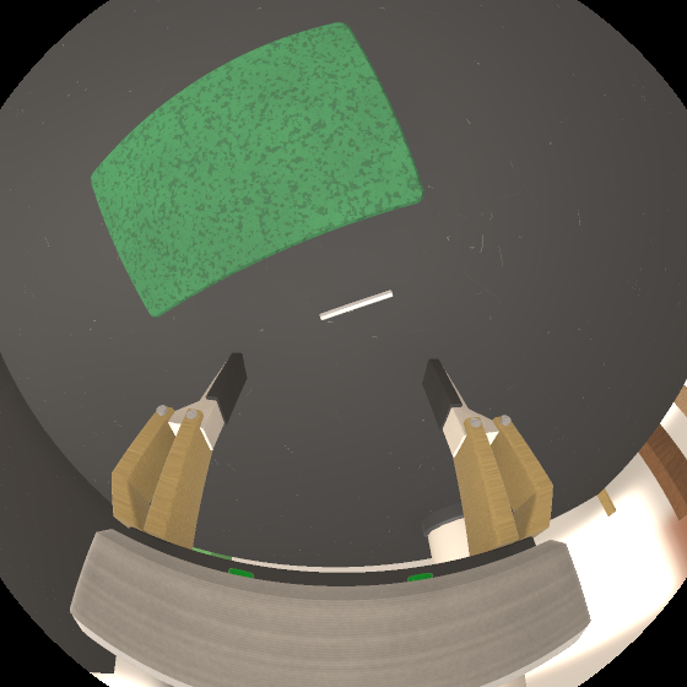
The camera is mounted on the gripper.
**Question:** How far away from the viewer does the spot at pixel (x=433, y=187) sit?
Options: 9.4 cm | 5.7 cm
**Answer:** 9.4 cm

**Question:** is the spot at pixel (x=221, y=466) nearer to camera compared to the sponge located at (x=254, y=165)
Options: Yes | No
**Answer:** No

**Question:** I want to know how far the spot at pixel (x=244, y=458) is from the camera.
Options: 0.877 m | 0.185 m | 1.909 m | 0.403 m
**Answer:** 0.185 m

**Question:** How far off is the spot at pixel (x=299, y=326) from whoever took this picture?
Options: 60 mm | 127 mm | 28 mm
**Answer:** 127 mm

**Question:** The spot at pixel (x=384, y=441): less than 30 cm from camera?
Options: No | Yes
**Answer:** Yes

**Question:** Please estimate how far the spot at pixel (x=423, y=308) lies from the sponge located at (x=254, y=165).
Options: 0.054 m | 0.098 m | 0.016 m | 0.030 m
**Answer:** 0.098 m

